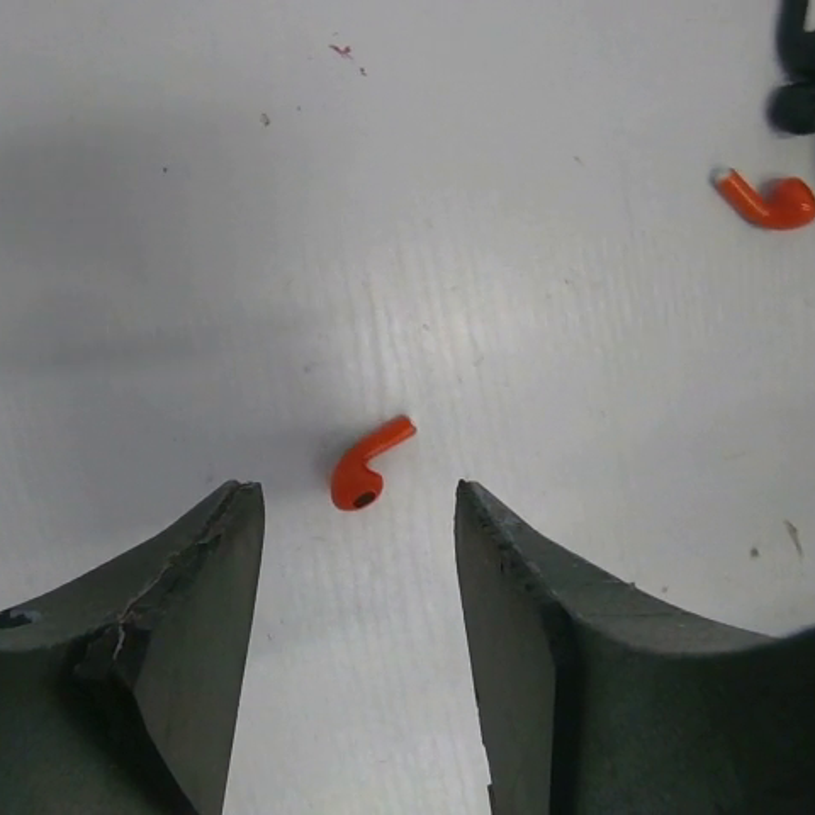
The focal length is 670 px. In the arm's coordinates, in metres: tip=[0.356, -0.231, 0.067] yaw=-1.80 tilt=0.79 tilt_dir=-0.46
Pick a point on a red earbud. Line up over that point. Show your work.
Red earbud: pixel (790, 207)
Where the gripper would land: (323, 459)
Gap right in the image ≈ 0.142 m
Gap up in the image ≈ 0.075 m
Image right, in the arm's axes = (cos(yaw), sin(yaw)) = (cos(-1.80), sin(-1.80)) = (-0.227, -0.974)
Image up, in the arm's axes = (-sin(yaw), cos(yaw)) = (0.974, -0.227)
Move = gap right * image right + gap up * image up = 0.142 * (-0.227, -0.974) + 0.075 * (0.974, -0.227) = (0.041, -0.155) m
New position = tip + move = (0.356, -0.231) + (0.041, -0.155) = (0.397, -0.386) m
Distance to move = sqrt(0.041^2 + (-0.155)^2) = 0.160 m
Lined up already (within 0.02 m)? 0.160 >= 0.02, so no
